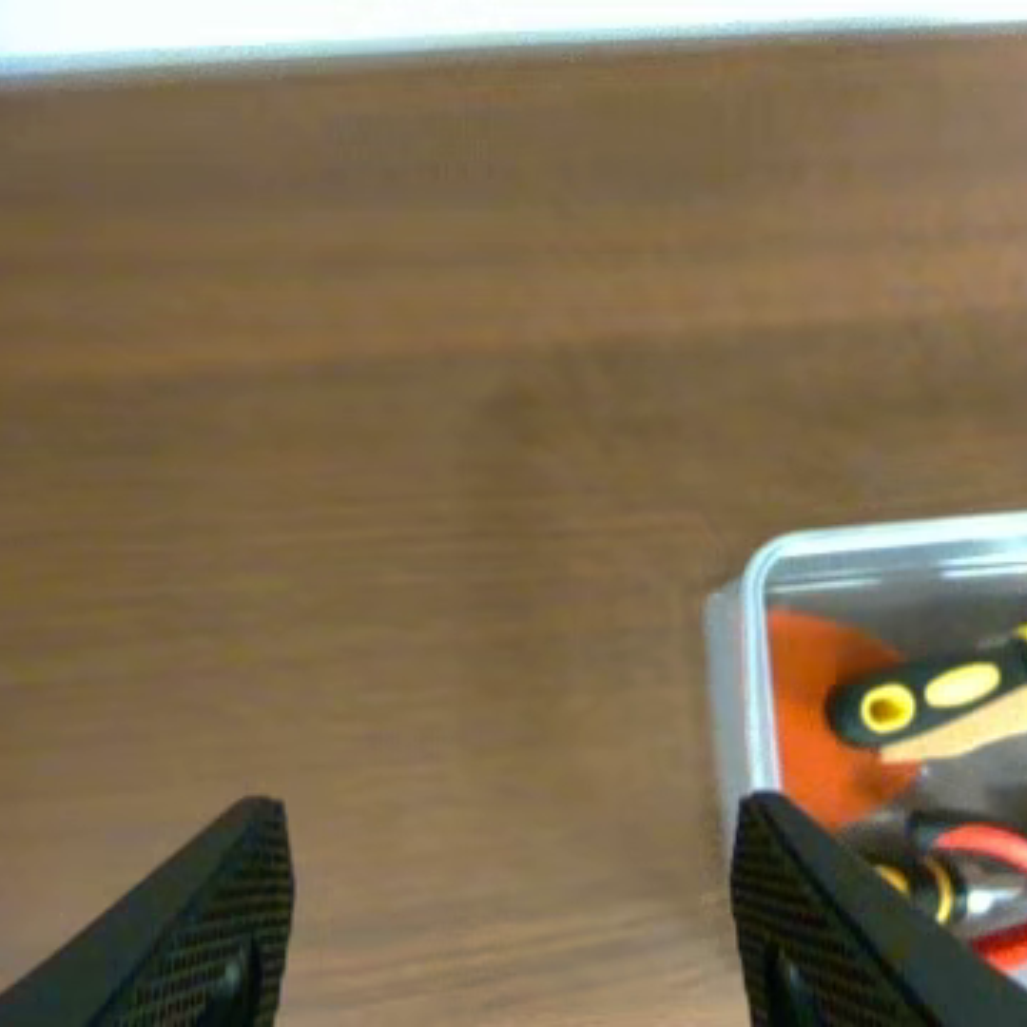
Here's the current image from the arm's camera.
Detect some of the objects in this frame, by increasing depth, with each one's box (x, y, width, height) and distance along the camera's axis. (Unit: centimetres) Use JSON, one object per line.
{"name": "black yellow screwdriver", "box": [873, 856, 154, 68], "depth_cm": 35.8}
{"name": "orange plastic object", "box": [767, 610, 152, 217], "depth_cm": 37.6}

